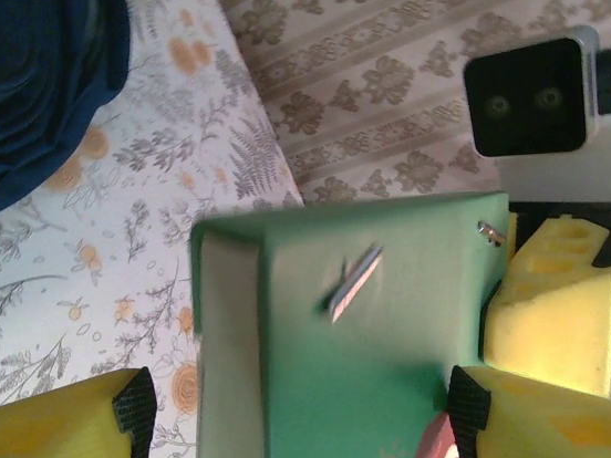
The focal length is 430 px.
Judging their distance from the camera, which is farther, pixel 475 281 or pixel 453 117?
pixel 453 117

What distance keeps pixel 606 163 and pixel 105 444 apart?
0.585 ft

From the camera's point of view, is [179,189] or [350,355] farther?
[179,189]

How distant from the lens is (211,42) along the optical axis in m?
0.51

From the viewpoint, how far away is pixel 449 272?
0.309 feet

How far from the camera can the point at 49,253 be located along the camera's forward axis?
0.892 feet

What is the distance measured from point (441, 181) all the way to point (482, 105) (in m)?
0.49

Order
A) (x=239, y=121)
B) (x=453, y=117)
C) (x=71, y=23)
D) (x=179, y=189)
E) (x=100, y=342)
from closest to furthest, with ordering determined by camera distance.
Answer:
(x=71, y=23) → (x=100, y=342) → (x=179, y=189) → (x=239, y=121) → (x=453, y=117)

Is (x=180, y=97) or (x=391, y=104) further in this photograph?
(x=391, y=104)

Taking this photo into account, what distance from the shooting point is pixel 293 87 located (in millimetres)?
646

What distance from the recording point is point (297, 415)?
61 millimetres

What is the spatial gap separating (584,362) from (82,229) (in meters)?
0.30

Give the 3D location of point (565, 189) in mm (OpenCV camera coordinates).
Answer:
(101, -15, 169)

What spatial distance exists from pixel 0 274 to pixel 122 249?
0.09 m

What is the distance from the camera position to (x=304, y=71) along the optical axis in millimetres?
630

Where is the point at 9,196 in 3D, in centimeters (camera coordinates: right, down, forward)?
(-15.6, -1.7, 22.0)

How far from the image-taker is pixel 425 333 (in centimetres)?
8.8

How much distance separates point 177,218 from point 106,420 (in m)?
0.33

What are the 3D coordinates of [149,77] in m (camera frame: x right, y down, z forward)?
(-0.145, -0.141, 0.397)

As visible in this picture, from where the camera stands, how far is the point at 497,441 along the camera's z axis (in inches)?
2.87

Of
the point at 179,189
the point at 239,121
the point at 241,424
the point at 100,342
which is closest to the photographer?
the point at 241,424

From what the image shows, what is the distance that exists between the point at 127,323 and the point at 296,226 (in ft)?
0.96

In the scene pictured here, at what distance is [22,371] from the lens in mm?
241
